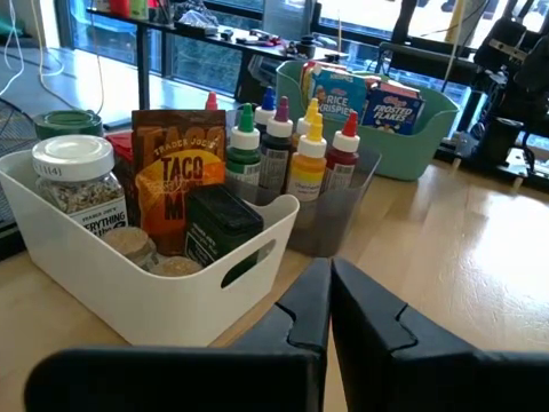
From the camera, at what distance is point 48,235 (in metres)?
0.26

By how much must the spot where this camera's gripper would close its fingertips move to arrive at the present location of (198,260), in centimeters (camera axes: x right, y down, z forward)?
(-7.2, 2.0, 17.0)

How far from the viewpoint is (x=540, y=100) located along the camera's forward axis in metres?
0.57

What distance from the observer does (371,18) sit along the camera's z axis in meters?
3.02

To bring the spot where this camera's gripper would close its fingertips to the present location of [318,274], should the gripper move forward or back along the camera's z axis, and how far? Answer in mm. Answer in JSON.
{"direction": "back", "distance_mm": 18}

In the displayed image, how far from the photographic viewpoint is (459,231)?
17.83 inches

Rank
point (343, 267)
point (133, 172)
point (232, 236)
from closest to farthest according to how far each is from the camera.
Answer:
point (343, 267), point (232, 236), point (133, 172)

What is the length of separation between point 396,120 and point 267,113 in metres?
0.22

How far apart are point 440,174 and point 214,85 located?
147.82 inches

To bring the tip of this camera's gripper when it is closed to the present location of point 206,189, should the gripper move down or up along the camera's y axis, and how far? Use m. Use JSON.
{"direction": "up", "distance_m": 0.032}

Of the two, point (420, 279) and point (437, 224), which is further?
point (437, 224)

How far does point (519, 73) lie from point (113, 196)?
0.51 meters

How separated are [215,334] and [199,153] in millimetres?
142

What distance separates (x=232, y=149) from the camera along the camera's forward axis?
0.35m

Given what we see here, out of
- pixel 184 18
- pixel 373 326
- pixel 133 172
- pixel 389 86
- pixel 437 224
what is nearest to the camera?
pixel 373 326

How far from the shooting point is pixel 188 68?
160.43 inches

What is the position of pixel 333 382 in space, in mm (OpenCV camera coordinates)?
(40, 119, 245)

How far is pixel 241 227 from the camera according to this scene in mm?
243

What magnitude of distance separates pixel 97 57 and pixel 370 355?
4744 mm

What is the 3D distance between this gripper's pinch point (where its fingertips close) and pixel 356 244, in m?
0.30

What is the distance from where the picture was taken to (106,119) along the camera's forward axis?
2.76 m

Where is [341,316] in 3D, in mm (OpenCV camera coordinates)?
(15, 25, 84)

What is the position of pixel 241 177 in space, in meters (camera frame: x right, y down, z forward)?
(-0.031, -0.027, 0.361)

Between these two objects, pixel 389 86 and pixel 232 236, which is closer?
pixel 232 236

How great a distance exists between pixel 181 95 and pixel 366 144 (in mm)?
3498

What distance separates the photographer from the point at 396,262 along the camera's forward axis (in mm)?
376

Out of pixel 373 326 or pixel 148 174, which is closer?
pixel 373 326
